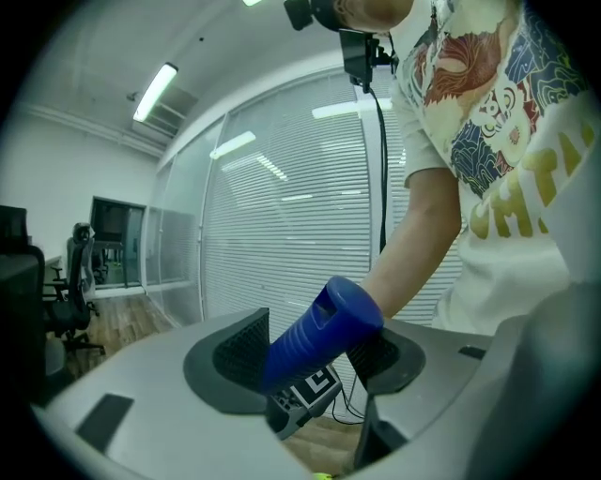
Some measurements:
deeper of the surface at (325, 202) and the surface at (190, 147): the surface at (190, 147)
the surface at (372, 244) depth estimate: 59.4 centimeters
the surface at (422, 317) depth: 48.7 centimeters
